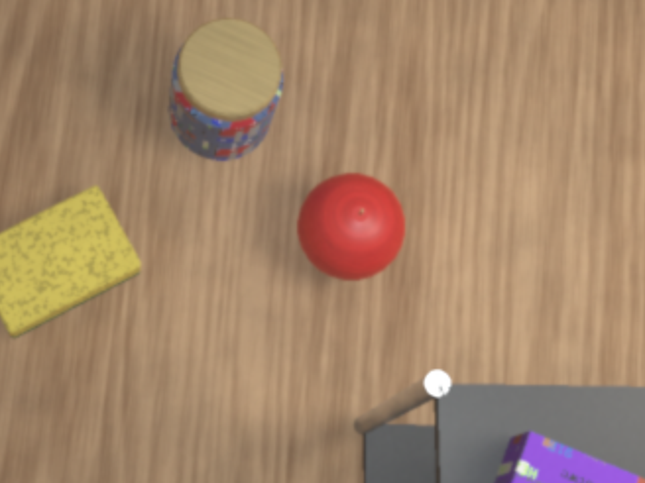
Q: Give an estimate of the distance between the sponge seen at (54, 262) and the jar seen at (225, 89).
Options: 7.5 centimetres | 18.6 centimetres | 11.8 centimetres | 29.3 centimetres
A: 18.6 centimetres
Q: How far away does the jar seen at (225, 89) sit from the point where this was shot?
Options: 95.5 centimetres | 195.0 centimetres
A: 95.5 centimetres
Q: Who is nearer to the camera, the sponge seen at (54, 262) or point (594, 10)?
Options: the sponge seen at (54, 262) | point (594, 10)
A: the sponge seen at (54, 262)
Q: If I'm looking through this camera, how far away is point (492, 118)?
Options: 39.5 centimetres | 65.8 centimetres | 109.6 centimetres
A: 109.6 centimetres
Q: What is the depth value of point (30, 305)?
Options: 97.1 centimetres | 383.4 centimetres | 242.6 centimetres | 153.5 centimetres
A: 97.1 centimetres
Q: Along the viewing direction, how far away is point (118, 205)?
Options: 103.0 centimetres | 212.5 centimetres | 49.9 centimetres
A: 103.0 centimetres
